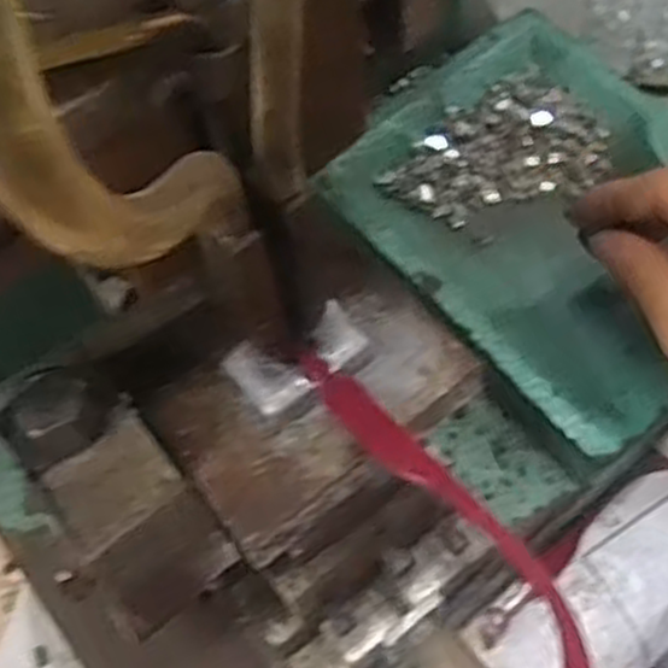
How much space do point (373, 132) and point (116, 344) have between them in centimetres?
20.8

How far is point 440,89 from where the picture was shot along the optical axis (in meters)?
0.455

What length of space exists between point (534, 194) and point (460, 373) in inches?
8.05

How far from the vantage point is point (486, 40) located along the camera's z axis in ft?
1.534

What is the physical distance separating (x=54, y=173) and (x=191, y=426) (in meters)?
0.176

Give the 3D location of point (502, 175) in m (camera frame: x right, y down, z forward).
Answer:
(0.077, -0.073, 0.440)

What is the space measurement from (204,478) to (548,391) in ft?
0.570

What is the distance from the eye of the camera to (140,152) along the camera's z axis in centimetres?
17.9

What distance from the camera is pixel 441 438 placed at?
0.408 meters

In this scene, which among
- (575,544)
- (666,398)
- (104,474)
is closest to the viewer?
(104,474)

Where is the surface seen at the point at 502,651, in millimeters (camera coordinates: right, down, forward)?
(69, 130, 400)

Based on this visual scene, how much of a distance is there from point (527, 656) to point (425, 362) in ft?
0.638

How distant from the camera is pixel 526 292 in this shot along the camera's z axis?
41.3 cm

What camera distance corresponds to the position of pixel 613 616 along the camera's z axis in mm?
404

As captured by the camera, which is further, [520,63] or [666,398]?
[520,63]

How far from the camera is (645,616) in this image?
16.00 inches

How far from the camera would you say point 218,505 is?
0.250 meters

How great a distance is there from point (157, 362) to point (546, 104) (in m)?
0.263

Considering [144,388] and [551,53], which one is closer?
[144,388]

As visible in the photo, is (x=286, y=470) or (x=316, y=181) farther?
(x=316, y=181)

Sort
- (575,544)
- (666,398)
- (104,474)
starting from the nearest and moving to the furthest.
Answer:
1. (104,474)
2. (666,398)
3. (575,544)

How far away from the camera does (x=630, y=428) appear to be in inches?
14.74

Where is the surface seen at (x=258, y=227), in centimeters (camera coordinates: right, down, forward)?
(-1.5, -2.2, 19.9)
